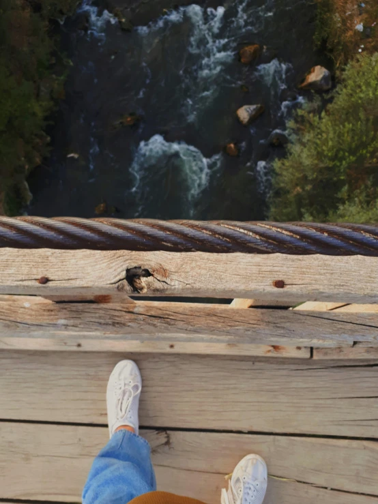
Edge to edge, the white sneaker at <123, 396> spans 0.3 ft.
